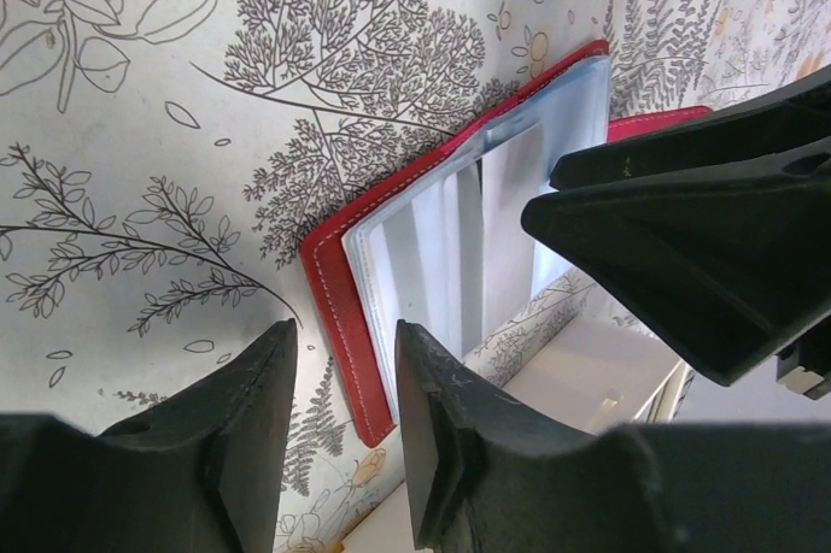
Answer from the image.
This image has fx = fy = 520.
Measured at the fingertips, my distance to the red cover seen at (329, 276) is 2cm.
